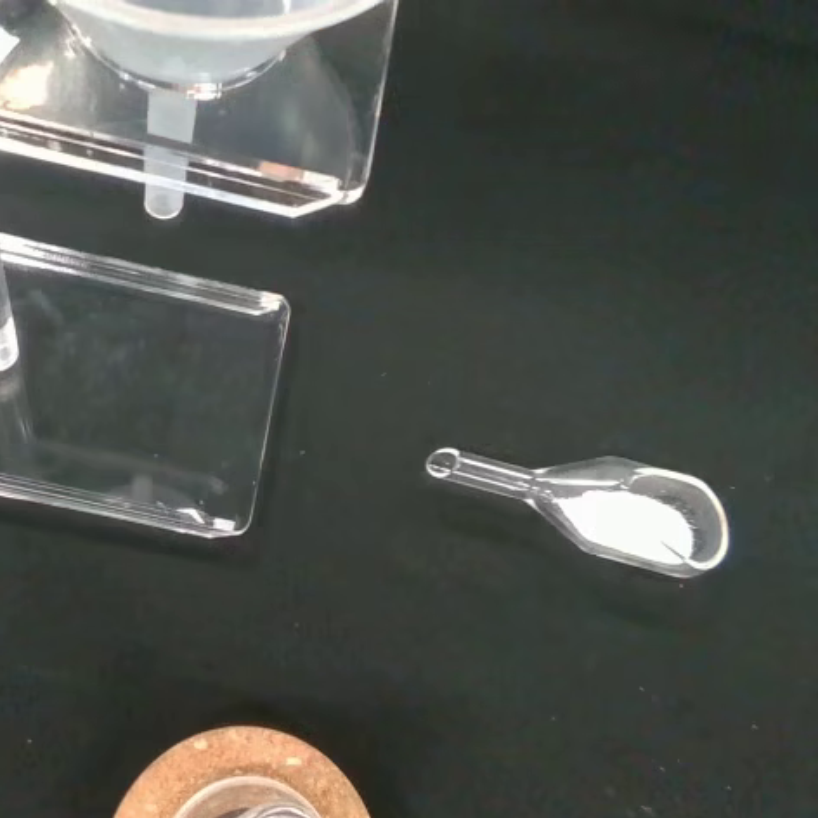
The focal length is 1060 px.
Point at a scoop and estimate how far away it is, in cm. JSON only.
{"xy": [638, 515], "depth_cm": 37.8}
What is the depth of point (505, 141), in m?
0.45
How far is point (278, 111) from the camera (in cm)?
20.9
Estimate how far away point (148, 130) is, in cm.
20.5
